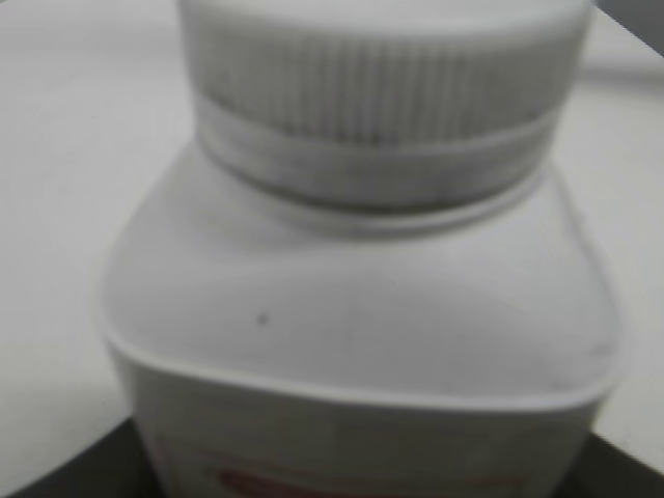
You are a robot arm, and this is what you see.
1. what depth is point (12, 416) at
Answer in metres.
0.136
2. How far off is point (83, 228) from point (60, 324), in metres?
0.050
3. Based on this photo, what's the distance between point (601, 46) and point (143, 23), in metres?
0.353
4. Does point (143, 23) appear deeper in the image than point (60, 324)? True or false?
true
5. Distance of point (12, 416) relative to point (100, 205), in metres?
0.098
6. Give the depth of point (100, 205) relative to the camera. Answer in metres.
0.213
